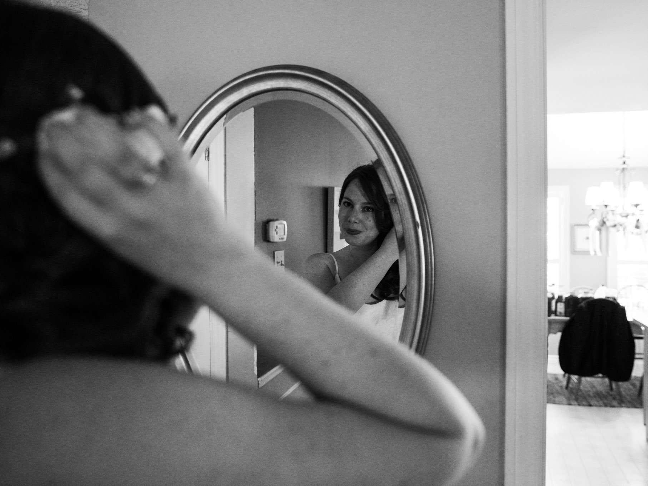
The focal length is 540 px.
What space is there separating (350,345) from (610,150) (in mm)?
6945

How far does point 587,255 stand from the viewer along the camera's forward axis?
22.2 ft

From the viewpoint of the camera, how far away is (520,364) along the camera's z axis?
117 cm

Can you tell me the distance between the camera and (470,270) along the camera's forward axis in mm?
1205

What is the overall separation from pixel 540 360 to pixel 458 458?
36.0 inches

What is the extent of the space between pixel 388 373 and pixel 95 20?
1.48 m

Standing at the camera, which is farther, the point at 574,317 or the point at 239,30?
the point at 574,317

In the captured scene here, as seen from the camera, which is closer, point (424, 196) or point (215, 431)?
point (215, 431)

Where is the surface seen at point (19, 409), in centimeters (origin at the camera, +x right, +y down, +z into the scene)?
(-19, 10, 34)

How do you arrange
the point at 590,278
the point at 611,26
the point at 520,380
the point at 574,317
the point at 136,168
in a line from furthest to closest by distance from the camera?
the point at 590,278
the point at 574,317
the point at 611,26
the point at 520,380
the point at 136,168

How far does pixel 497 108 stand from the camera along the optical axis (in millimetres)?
1196

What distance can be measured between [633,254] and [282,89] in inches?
265

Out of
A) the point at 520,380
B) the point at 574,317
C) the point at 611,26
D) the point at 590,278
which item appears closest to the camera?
the point at 520,380

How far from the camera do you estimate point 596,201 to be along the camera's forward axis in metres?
5.01

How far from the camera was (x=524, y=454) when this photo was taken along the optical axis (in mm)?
1174

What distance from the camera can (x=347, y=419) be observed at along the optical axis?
35cm

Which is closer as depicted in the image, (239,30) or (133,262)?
(133,262)

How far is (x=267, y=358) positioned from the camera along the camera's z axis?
4.01 ft

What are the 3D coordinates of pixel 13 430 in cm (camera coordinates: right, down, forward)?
(-19, 12, 33)

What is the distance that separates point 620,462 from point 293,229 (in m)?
3.20

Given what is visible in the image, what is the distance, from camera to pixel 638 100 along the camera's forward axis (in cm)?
381

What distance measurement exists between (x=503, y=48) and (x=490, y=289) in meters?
0.54

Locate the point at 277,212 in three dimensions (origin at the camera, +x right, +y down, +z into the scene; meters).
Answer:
(-0.11, -0.07, 1.29)
